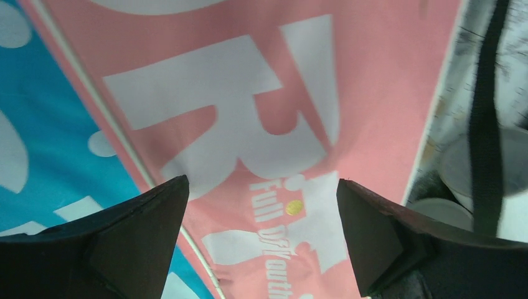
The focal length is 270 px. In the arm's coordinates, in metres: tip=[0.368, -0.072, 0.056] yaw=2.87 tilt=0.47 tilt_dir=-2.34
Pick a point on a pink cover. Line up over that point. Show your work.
Pink cover: at (266, 93)
Spot straight below the gripper: (259, 181)
Offset right in the picture ≈ 0.002 m
Offset up in the picture ≈ 0.051 m
Picture right, in the arm's axes = (cos(yaw), sin(yaw)) = (cos(2.87), sin(2.87)) = (-0.963, 0.268)
Picture up, in the arm's axes = (-sin(yaw), cos(yaw)) = (-0.268, -0.963)
Move = offset right × picture right + offset up × picture up = 0.002 × (-0.963, 0.268) + 0.051 × (-0.268, -0.963) = (-0.016, -0.049) m
New position = tip + move = (0.368, -0.072) + (-0.016, -0.049) = (0.352, -0.121) m
Distance to move = √((-0.016)² + (-0.049)²) = 0.052 m
Lined up already (within 0.02 m)? 0.052 ≥ 0.02, so no
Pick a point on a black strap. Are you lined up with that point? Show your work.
Black strap: at (484, 133)
Spot straight below the gripper: (259, 181)
Offset right in the picture ≈ 0.154 m
Offset up in the picture ≈ 0.016 m
Picture right, in the arm's axes = (cos(yaw), sin(yaw)) = (cos(2.87), sin(2.87)) = (-0.963, 0.268)
Picture up, in the arm's axes = (-sin(yaw), cos(yaw)) = (-0.268, -0.963)
Move = offset right × picture right + offset up × picture up = 0.154 × (-0.963, 0.268) + 0.016 × (-0.268, -0.963) = (-0.153, 0.026) m
New position = tip + move = (0.368, -0.072) + (-0.153, 0.026) = (0.215, -0.046) m
Distance to move = √((-0.153)² + 0.026²) = 0.155 m
Lined up (within 0.02 m)? 0.155 ≥ 0.02, so no
